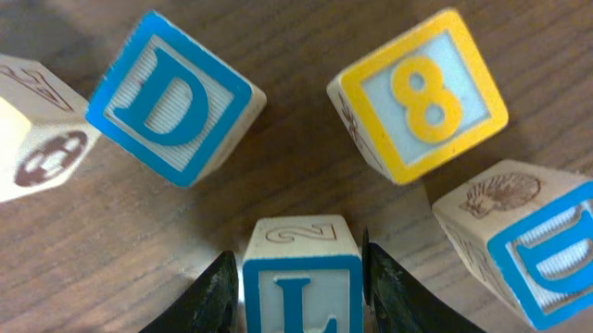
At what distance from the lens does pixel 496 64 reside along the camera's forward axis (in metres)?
0.10

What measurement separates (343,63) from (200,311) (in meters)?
0.08

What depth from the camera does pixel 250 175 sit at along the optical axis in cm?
10.3

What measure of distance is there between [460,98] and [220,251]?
88mm

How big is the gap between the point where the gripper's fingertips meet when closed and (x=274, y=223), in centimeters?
1.7

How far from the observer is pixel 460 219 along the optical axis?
0.09 meters

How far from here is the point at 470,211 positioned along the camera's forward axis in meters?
0.09

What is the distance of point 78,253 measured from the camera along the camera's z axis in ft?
0.35

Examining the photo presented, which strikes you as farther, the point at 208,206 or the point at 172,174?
the point at 208,206

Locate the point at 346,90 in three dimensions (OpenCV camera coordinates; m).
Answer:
(0.012, -0.017, 0.067)

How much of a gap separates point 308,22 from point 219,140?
0.05 m

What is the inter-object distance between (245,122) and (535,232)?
7.9 cm

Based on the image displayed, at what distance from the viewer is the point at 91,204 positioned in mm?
105

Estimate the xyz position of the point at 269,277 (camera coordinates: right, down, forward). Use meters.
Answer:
(-0.006, 0.029, 0.077)

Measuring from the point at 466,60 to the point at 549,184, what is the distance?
40 millimetres

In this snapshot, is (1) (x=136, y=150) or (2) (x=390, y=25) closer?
(1) (x=136, y=150)

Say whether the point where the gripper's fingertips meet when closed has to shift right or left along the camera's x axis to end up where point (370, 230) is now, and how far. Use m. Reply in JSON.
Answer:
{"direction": "right", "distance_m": 0.027}

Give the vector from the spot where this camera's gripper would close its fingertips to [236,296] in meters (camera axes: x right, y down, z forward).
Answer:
(-0.017, 0.006, -0.002)

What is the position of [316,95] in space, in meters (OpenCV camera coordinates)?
(0.007, -0.023, 0.099)

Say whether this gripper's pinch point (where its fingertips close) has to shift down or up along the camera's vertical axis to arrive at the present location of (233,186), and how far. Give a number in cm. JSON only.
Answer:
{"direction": "up", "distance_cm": 2.8}

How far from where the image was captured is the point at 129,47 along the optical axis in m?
0.07

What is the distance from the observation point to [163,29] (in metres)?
0.07

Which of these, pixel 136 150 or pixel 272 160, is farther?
pixel 272 160

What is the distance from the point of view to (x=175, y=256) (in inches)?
4.23

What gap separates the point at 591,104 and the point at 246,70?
0.11m
